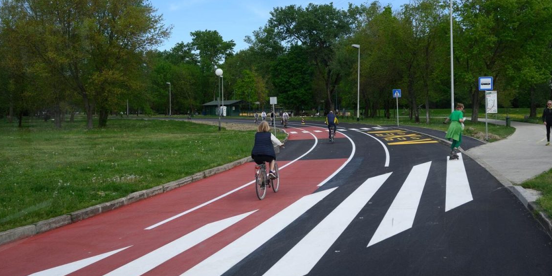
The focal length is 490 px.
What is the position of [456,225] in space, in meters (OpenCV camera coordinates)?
(2.74, 1.32, 7.38)

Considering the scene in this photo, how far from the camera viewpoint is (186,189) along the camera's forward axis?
12438 millimetres

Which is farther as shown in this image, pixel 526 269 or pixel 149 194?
pixel 149 194

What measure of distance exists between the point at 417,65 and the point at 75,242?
148 feet

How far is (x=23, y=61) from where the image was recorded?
4053cm

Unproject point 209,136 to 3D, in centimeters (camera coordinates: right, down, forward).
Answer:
(-430, -13, 3212)

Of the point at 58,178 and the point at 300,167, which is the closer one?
the point at 58,178

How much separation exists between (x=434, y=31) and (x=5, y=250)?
4442 cm

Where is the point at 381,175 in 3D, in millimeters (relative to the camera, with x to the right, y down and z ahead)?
(2907, 1041, 13517)

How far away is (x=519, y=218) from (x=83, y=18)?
42467mm

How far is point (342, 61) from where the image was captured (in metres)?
60.3

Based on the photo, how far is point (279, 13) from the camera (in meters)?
68.7

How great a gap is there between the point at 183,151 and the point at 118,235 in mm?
12872

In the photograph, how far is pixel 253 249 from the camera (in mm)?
6547

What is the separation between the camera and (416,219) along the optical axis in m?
7.89

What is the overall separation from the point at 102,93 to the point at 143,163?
31.0 meters

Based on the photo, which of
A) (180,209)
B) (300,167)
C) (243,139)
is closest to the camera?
(180,209)

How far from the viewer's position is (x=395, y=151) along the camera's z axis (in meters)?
20.4

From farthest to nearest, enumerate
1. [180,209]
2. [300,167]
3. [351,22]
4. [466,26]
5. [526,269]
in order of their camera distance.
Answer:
[351,22] → [466,26] → [300,167] → [180,209] → [526,269]

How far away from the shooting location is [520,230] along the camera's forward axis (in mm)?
6984

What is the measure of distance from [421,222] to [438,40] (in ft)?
139

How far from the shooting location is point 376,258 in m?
5.87

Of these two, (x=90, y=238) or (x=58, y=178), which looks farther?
(x=58, y=178)
